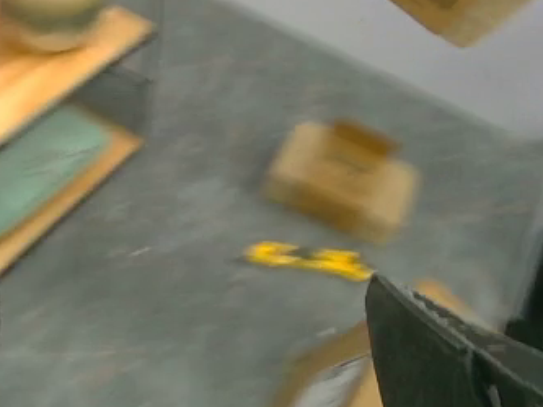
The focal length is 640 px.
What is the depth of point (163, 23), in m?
0.950
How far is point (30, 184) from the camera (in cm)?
66.5
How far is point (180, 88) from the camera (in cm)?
85.3
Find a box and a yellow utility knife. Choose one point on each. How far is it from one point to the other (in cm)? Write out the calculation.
Box: pixel (335, 171), depth ≈ 70.8 cm
Yellow utility knife: pixel (346, 264), depth ≈ 68.6 cm
Offset in the image plane ≈ 10.1 cm
Depth offset = 70.8 - 68.6 = 2.2 cm
Straight-line distance = sqrt(offset in the image plane^2 + depth offset^2) = sqrt(10.1^2 + 2.2^2) = 10.3 cm
